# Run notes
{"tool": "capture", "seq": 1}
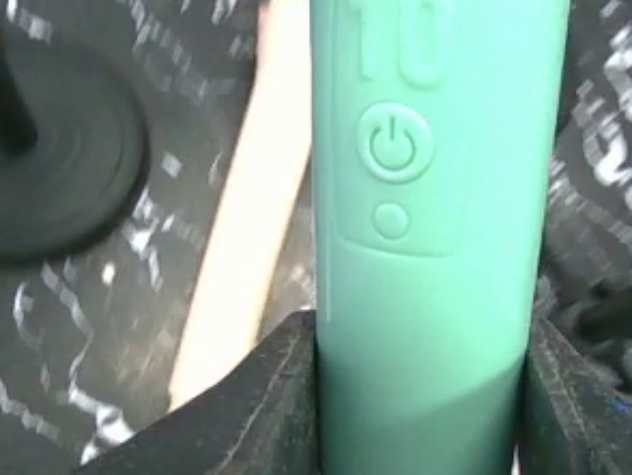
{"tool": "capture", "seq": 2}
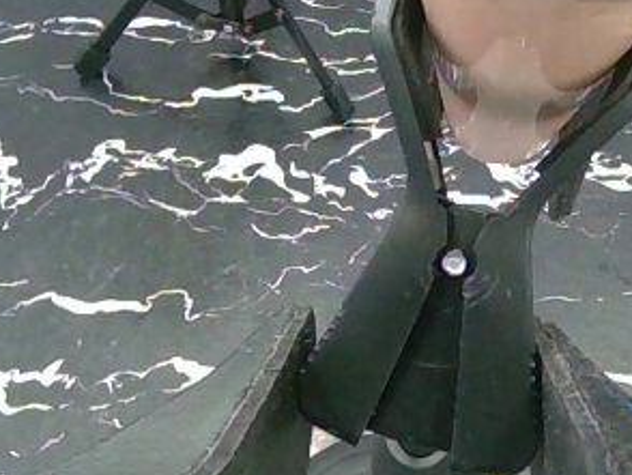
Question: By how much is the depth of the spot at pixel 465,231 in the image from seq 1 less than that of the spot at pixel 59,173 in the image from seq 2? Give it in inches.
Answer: 14.6 in

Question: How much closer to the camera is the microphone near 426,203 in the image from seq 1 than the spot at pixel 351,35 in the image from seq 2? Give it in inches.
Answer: 16.7 in

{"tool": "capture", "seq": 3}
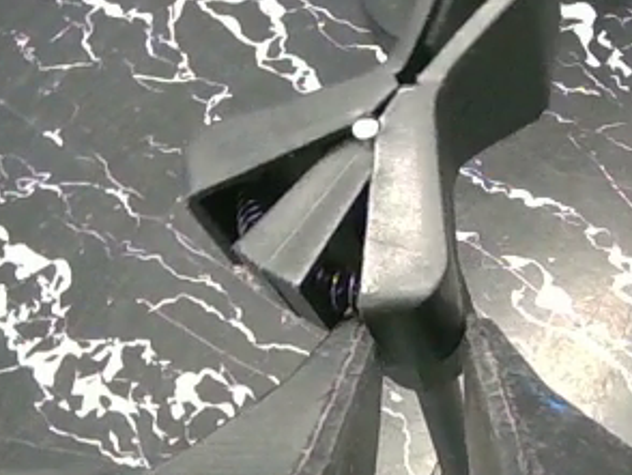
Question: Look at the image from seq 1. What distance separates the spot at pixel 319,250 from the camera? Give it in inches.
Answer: 4.7 in

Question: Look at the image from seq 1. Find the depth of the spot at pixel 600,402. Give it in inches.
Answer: 3.8 in

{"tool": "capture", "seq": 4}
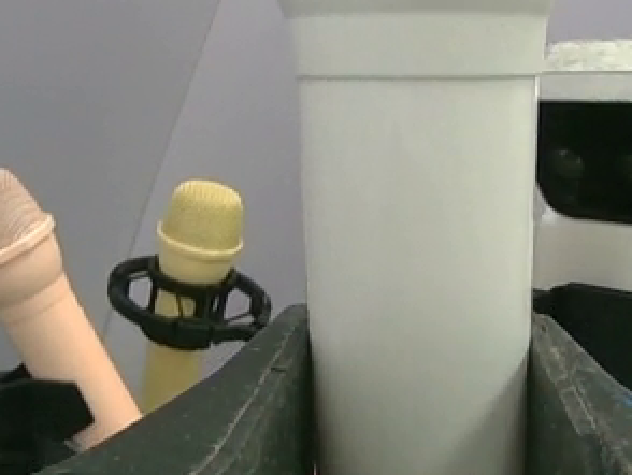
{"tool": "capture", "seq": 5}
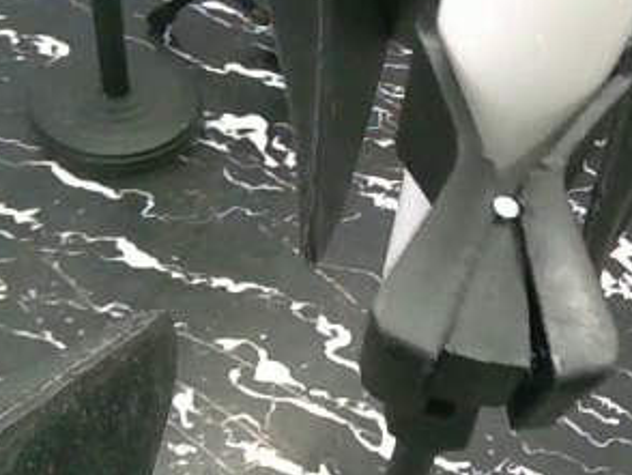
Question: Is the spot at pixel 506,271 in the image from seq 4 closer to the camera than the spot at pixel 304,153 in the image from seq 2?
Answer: yes

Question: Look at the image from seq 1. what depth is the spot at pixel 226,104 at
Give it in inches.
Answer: 16.9 in

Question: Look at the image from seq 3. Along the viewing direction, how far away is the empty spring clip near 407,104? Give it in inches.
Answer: 6.0 in

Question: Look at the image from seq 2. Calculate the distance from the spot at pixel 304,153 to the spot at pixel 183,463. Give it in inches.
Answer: 15.8 in

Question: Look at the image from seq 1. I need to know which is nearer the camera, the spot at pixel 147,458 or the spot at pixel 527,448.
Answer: the spot at pixel 147,458

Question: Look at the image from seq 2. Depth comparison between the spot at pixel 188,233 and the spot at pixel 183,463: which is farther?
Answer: the spot at pixel 188,233

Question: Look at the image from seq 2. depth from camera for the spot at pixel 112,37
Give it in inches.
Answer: 19.5 in

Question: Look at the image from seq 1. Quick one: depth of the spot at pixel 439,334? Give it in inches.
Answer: 4.4 in

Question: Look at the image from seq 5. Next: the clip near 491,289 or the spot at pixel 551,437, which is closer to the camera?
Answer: the clip near 491,289

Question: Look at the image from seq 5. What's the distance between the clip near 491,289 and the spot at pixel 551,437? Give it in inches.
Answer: 13.8 in

